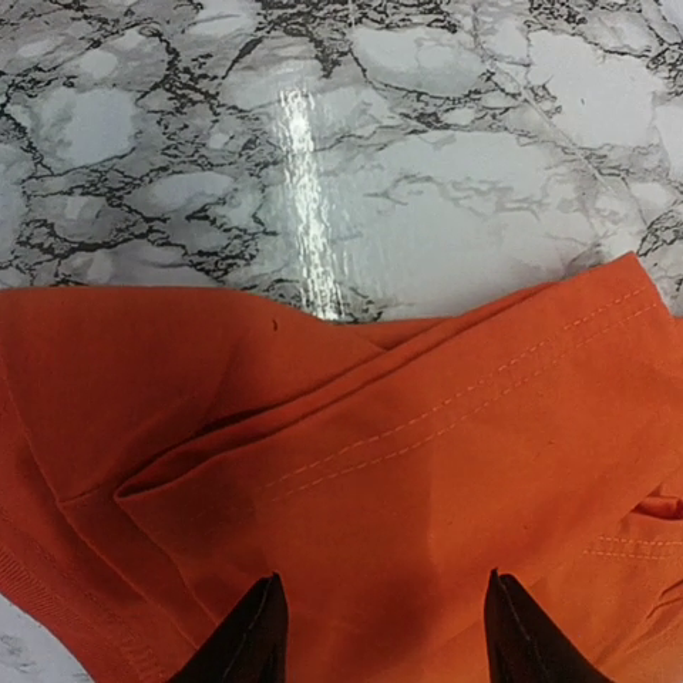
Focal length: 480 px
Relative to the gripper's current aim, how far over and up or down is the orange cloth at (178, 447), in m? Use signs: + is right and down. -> -0.049, -0.022
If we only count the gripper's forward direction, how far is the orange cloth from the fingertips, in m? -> 0.024
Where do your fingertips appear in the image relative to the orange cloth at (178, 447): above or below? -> below
